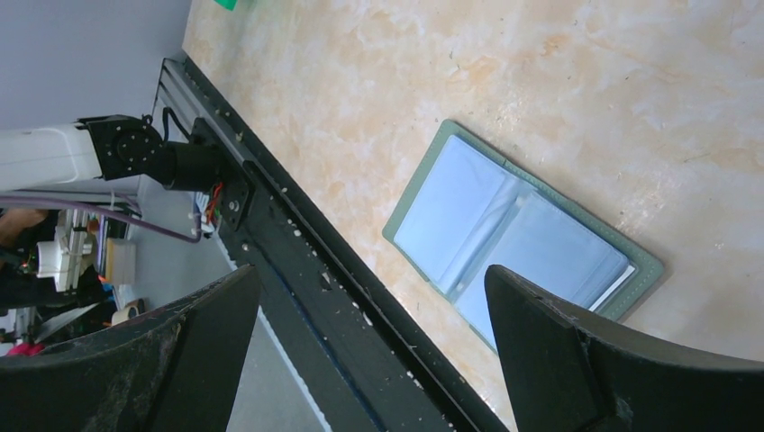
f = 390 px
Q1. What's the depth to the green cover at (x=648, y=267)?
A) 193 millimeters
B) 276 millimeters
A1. A) 193 millimeters

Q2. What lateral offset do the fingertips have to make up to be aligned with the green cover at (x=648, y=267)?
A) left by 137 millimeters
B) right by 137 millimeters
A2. B) right by 137 millimeters

